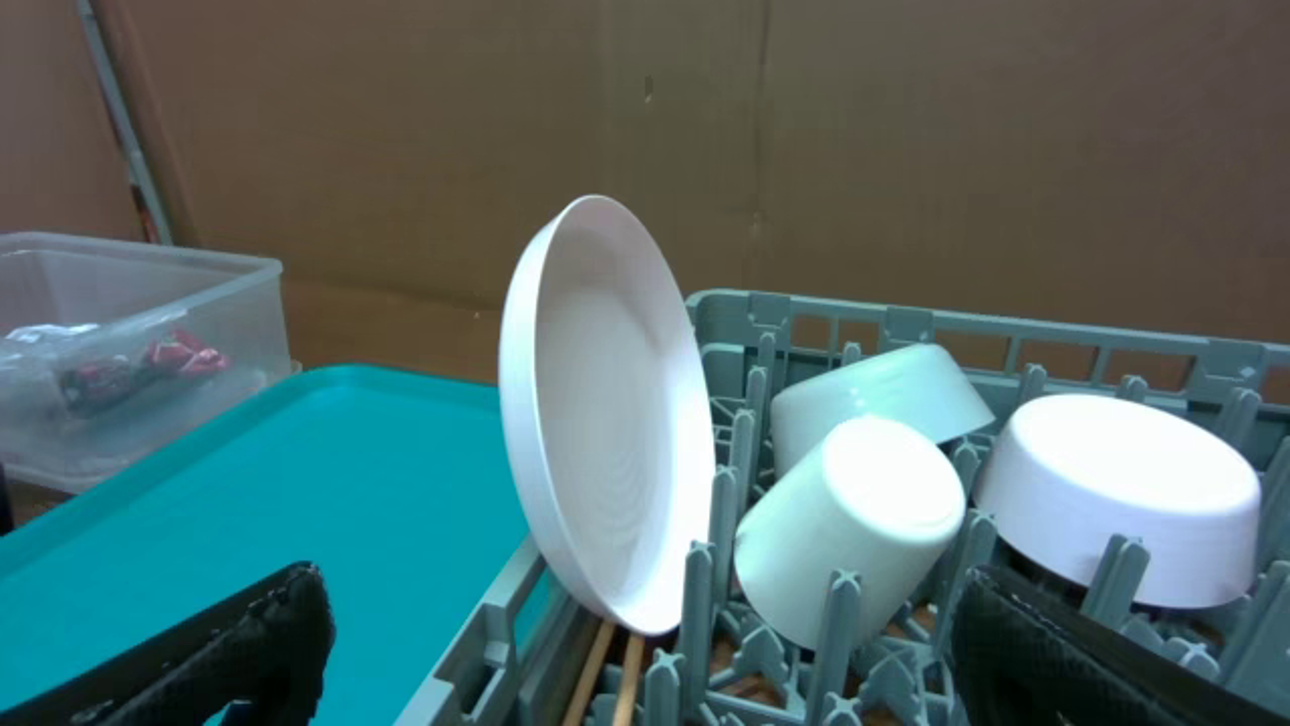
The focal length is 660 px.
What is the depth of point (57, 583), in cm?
34.6
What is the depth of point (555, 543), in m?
0.203
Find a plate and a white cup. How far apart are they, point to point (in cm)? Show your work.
Plate: at (607, 416), depth ≈ 30.3 cm
White cup: at (861, 513), depth ≈ 22.9 cm
Gap in the image plane ≈ 9.7 cm
Depth gap = 30.3 - 22.9 = 7.4 cm
Total distance = √(gap in the image plane² + depth gap²) = √(9.7² + 7.4²) = 12.2 cm
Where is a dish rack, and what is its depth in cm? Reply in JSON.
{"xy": [504, 676], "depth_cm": 20.8}
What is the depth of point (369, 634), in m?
0.317
